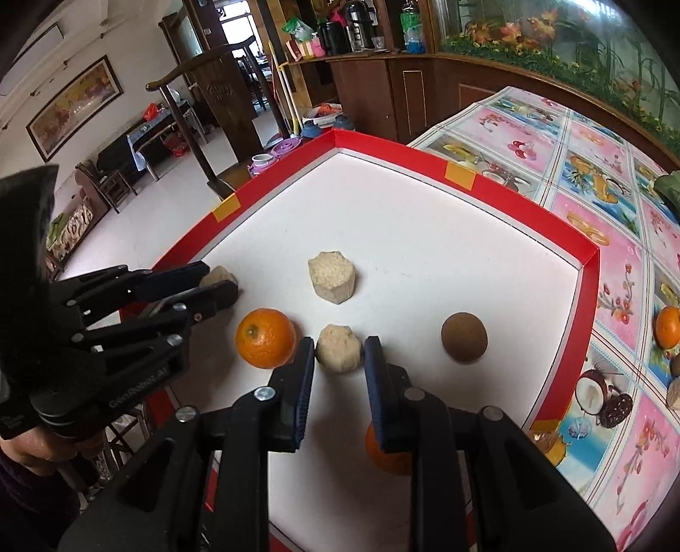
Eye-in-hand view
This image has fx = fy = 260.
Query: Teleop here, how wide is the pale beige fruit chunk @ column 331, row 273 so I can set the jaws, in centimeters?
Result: 2.4 cm
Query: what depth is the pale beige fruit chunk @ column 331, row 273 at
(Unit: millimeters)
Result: 142 mm
